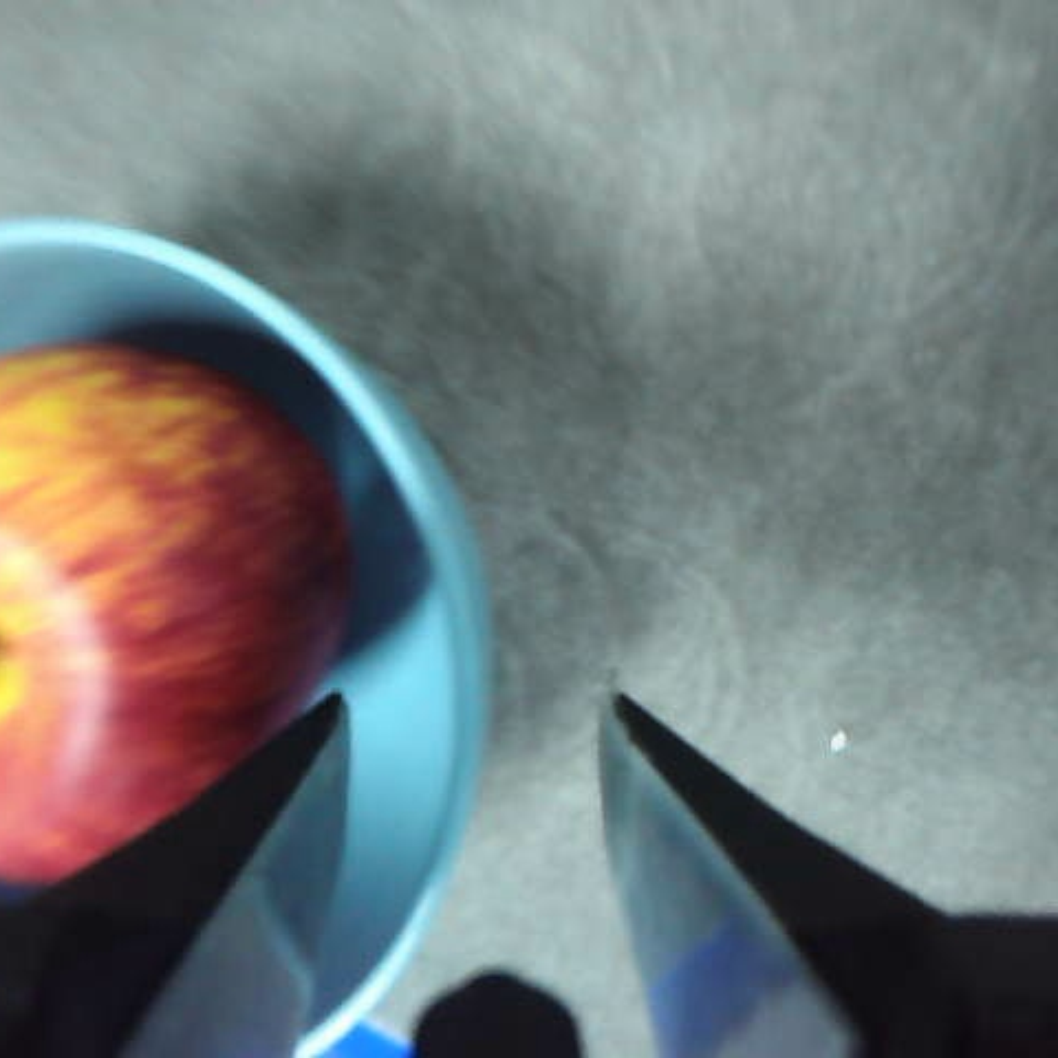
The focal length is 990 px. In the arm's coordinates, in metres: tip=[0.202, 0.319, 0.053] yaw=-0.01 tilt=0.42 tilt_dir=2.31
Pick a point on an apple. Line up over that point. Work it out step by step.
Apple: at (47, 596)
Spot straight below the gripper: (481, 717)
Gap right in the picture ≈ -0.047 m
Gap up in the picture ≈ 0.018 m
Picture right, in the arm's axes = (cos(yaw), sin(yaw)) = (cos(-0.01), sin(-0.01)) = (1.000, -0.010)
Picture up, in the arm's axes = (-sin(yaw), cos(yaw)) = (0.010, 1.000)
Move = gap right · picture right + gap up · picture up = -0.047 · (1.000, -0.010) + 0.018 · (0.010, 1.000) = (-0.047, 0.018) m
New position = tip + move = (0.202, 0.319) + (-0.047, 0.018) = (0.155, 0.337) m
Length of the move = √((-0.047)² + 0.018²) = 0.050 m
Lined up before moving (within 0.02 m)? 0.050 ≥ 0.02, so no
